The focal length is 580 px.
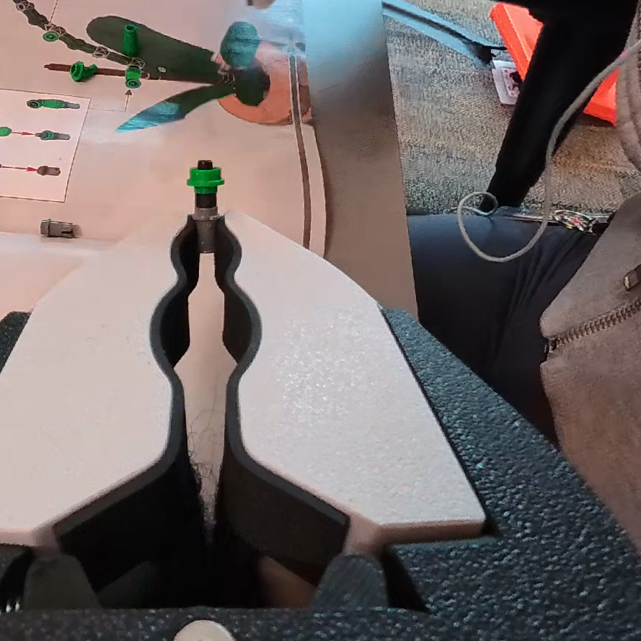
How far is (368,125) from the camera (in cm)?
23.7

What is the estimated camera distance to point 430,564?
6.7cm

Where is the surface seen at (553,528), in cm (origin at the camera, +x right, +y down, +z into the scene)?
(2.3, 2.2, 7.3)

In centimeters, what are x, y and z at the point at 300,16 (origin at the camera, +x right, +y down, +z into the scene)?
(-1.3, -14.5, 26.2)

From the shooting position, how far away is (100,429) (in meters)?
0.07

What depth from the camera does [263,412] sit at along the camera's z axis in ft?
0.26

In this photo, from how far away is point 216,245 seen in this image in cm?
11.7

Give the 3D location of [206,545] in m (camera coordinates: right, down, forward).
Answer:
(-0.031, 0.054, 0.149)

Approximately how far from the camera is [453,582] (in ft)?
0.22

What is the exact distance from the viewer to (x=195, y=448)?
0.16m

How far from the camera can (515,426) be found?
0.08 m

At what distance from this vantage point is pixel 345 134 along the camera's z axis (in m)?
0.23
